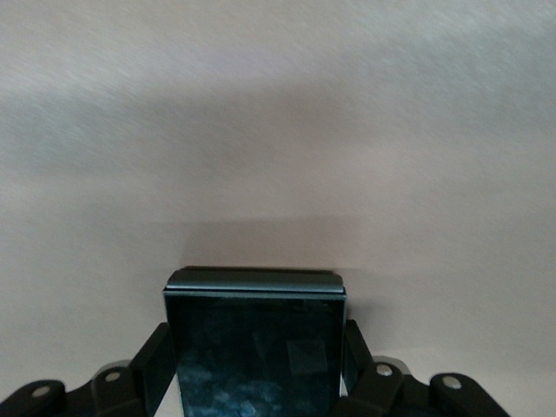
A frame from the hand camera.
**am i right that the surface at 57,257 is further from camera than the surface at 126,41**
Yep

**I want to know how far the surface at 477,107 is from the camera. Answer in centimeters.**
11.6 centimeters

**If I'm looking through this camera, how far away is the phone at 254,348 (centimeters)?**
13.3 centimeters

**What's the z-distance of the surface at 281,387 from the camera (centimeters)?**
13.8 centimeters

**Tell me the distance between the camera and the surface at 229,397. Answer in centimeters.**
14.0 centimeters

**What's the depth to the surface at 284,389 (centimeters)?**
13.9 centimeters

